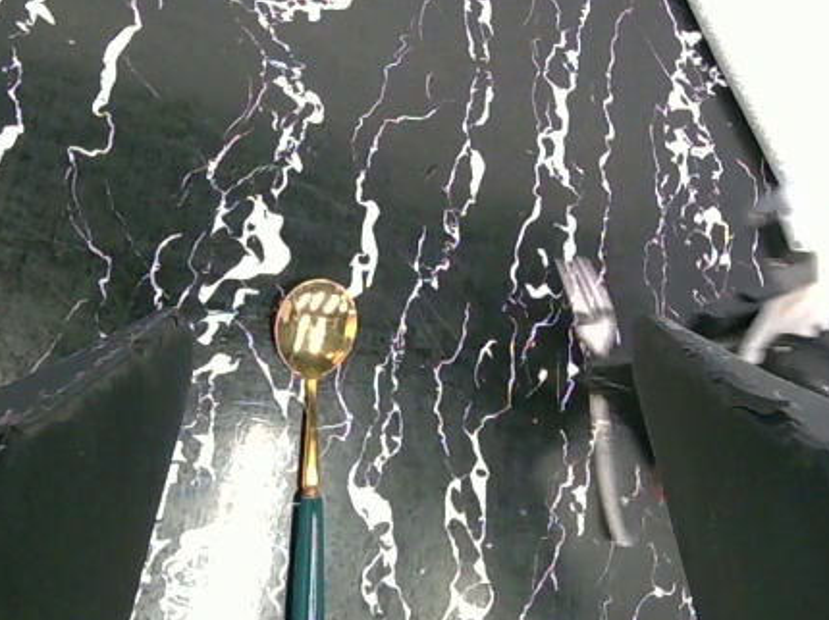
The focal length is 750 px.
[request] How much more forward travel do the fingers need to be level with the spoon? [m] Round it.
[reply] 0.12 metres forward.
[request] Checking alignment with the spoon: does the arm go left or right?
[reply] Should be left.
